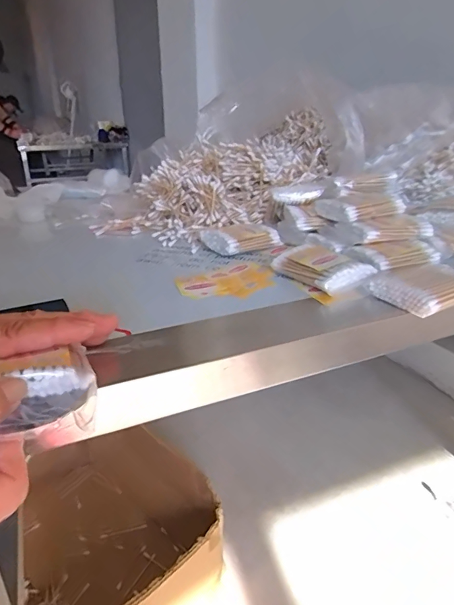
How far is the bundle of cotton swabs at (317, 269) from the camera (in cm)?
38.2
